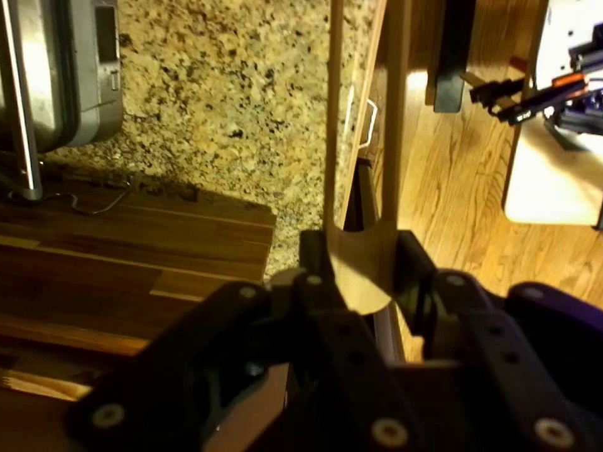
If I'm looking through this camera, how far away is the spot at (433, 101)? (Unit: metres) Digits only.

1.522

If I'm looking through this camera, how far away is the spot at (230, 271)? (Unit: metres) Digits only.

0.538

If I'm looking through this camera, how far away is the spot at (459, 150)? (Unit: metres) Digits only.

1.621

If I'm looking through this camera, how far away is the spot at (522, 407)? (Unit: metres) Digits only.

0.076

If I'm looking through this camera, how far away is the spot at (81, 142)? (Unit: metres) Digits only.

0.605

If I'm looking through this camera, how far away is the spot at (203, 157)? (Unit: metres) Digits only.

0.683

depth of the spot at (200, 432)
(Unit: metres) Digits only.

0.087

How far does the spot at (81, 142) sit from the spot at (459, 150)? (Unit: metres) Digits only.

1.326

